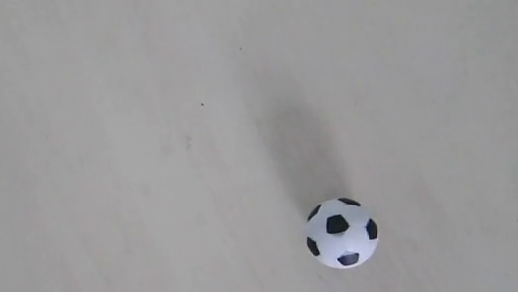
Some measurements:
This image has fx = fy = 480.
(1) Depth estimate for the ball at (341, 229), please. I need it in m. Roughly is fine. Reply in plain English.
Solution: 0.23 m or so.
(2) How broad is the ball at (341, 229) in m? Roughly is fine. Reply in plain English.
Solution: About 0.03 m.
